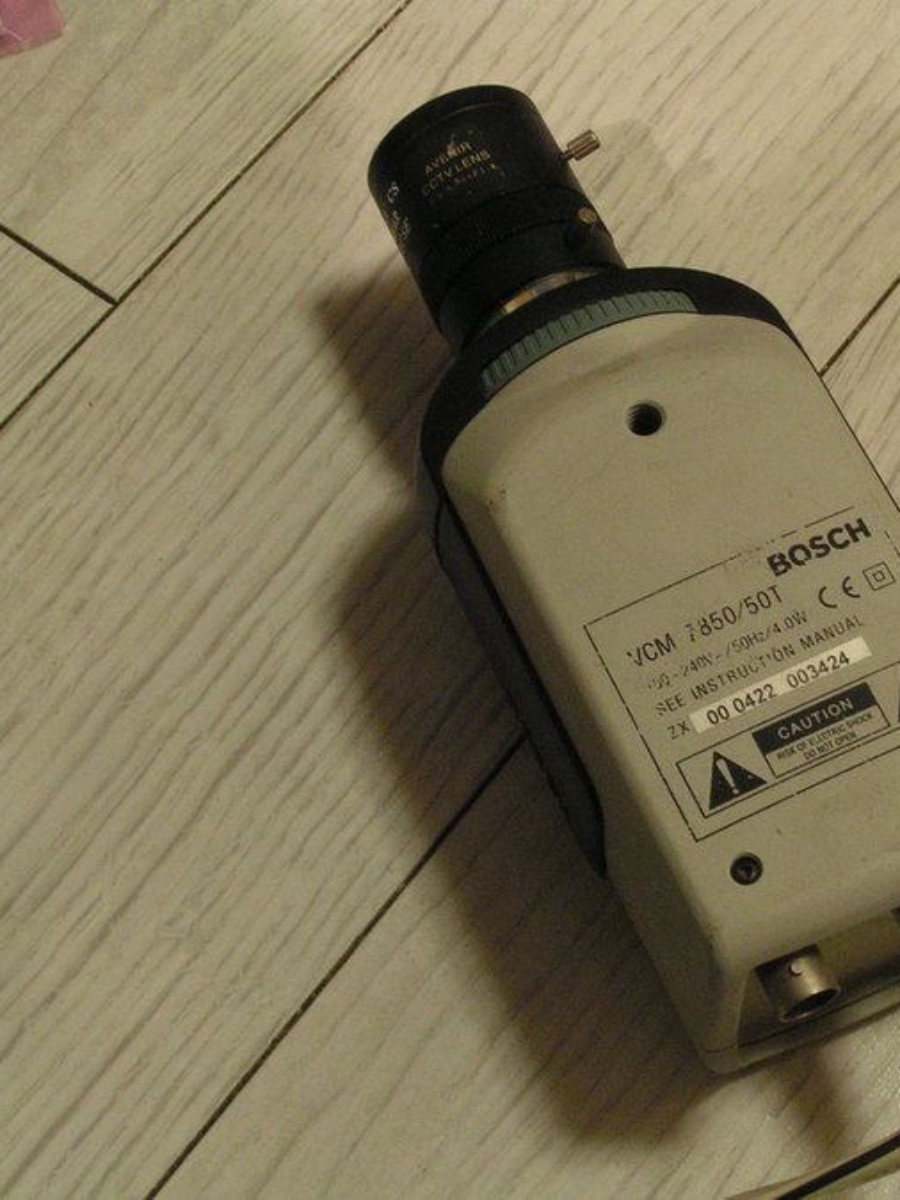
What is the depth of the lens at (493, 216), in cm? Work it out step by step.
Opposite edges: (441, 95), (536, 285)
Actual span ≈ 3.7 cm
Apparent span = √((536 − 441)² + (285 − 95)²) = 212 px
Focal length ≈ 2590 px
Depth = focal length × actual span / apparent span = 2590 × 3.7 / 212 = 45.2 cm
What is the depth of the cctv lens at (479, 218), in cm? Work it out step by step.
Opposite edges: (446, 93), (540, 282)
Actual span ≈ 3.7 cm
Apparent span = √((540 − 446)² + (282 − 93)²) = 211 px
Depth = focal length × actual span / apparent span = 2590 × 3.7 / 211 = 45.4 cm
